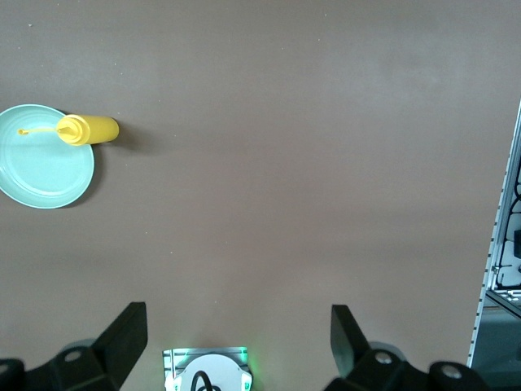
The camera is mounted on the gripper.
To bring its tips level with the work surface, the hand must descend 503 millimeters.
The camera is 649 millimeters above the work surface.
